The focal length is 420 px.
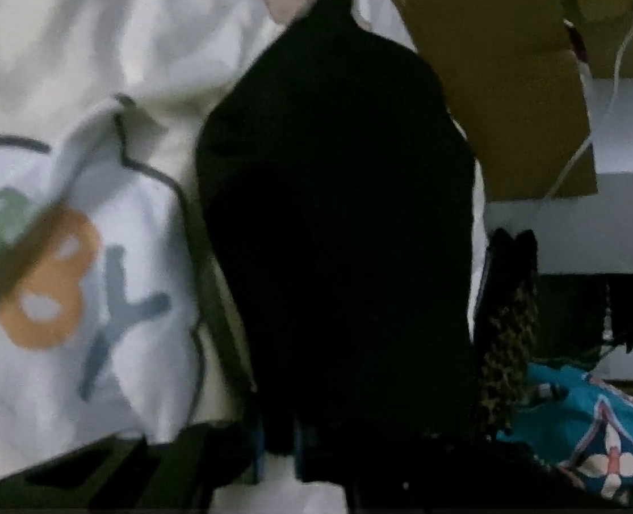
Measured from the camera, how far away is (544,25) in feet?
1.417

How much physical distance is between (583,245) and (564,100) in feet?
0.932

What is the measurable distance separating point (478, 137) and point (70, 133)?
59.1 cm

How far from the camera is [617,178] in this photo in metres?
0.530

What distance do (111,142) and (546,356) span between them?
3.702 ft

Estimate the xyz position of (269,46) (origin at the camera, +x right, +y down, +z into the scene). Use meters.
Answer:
(-0.023, -0.114, 0.206)

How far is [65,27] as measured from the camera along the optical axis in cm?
11.0

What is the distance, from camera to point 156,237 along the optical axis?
0.477 feet

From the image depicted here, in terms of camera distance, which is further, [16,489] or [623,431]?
[623,431]

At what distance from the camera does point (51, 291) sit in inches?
4.31

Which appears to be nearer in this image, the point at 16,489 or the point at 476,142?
the point at 16,489

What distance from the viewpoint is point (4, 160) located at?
0.312 ft

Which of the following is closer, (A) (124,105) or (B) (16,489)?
(B) (16,489)

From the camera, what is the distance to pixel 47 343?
0.347 feet

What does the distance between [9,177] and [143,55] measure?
0.242ft

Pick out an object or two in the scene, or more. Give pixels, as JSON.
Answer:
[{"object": "dark garment", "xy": [334, 223]}]

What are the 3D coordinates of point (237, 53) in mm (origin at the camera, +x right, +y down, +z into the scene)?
(-36, -99, 183)

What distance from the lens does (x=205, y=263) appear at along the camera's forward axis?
167mm
